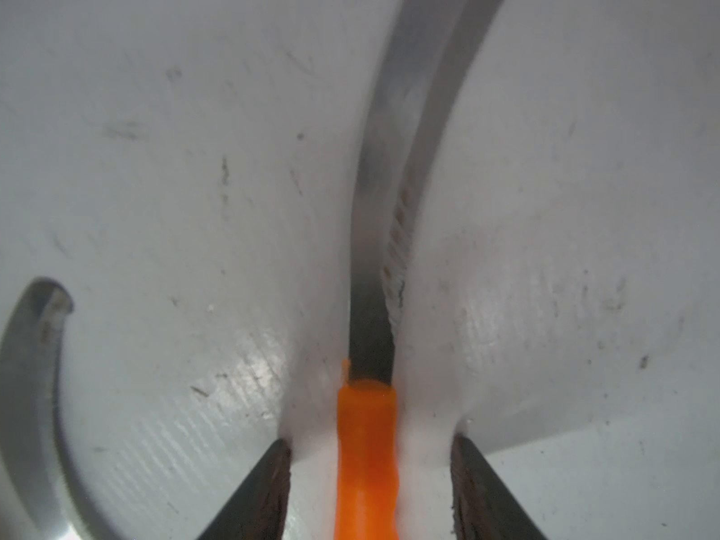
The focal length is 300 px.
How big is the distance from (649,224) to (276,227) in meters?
0.09

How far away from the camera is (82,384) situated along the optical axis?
8.0cm

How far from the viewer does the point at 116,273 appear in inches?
2.79

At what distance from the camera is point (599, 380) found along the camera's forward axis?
8.4 cm

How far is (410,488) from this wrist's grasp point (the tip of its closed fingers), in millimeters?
22

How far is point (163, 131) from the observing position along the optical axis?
6.2cm

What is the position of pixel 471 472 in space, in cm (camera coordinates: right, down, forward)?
(2.7, 4.6, 7.3)

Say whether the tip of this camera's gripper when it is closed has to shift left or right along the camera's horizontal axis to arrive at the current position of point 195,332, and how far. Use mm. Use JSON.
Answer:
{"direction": "left", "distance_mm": 41}

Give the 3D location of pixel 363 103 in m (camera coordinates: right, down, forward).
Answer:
(0.001, -0.031, 0.062)

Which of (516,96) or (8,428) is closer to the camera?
(516,96)

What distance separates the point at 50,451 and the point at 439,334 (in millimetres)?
120

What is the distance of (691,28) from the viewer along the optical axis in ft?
0.19

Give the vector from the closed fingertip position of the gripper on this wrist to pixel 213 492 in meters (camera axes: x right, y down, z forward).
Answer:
(-0.046, 0.015, 0.002)

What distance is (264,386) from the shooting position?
0.270 feet

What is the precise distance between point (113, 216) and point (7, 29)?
1.32 inches

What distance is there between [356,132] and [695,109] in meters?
0.07

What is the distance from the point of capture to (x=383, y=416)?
7.7 cm

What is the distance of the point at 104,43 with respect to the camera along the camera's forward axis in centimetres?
5.7

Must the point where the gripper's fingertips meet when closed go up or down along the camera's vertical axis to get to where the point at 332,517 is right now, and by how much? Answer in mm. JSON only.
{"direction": "down", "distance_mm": 26}

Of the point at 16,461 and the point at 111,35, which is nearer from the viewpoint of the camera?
the point at 111,35

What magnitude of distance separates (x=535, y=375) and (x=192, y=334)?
92 millimetres

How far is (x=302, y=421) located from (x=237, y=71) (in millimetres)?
83

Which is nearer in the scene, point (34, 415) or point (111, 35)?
point (111, 35)

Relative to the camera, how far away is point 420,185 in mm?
67

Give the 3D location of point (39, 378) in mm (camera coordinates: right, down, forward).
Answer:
(-87, 27, 78)
